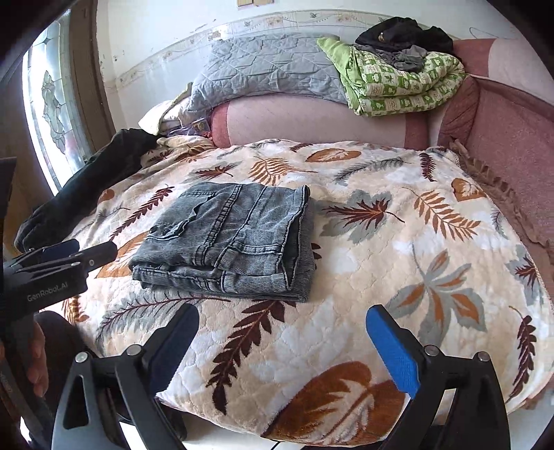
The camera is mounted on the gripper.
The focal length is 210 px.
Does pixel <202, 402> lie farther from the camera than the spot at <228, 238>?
no
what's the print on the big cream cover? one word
Leaves
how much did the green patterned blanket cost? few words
Can't tell from the photo
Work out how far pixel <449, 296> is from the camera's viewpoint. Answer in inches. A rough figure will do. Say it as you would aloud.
seven inches
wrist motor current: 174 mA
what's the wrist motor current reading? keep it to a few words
174 mA
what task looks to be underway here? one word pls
Folding
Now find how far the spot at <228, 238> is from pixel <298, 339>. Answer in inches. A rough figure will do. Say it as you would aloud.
six inches
